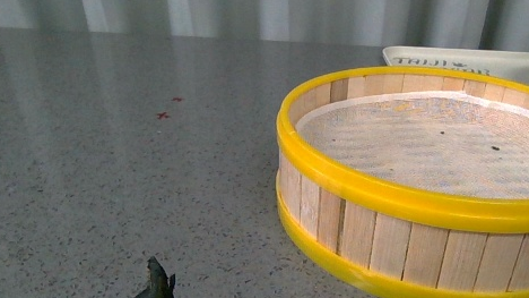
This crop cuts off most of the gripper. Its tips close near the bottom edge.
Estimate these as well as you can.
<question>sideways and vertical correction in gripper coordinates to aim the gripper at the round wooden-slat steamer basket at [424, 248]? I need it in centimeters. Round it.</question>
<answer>4 centimetres right, then 6 centimetres down.</answer>
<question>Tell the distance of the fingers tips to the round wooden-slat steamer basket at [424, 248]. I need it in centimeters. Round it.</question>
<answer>12 centimetres.</answer>
